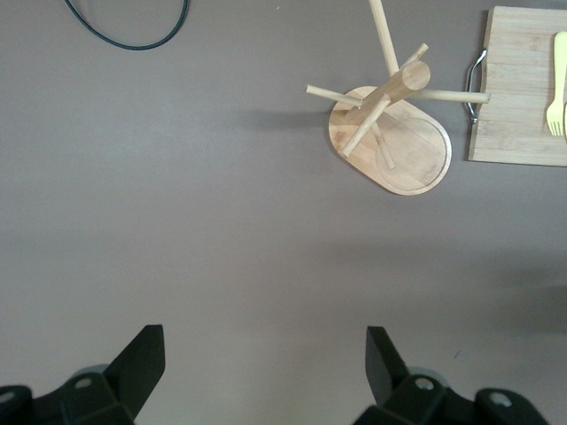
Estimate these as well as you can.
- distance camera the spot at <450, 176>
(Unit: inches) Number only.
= 23.1
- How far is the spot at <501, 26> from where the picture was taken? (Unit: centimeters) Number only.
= 53.7
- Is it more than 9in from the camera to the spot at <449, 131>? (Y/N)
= Y
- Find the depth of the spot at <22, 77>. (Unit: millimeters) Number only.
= 559
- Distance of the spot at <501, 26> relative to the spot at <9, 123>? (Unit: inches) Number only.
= 32.2
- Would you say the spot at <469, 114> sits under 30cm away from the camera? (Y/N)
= N
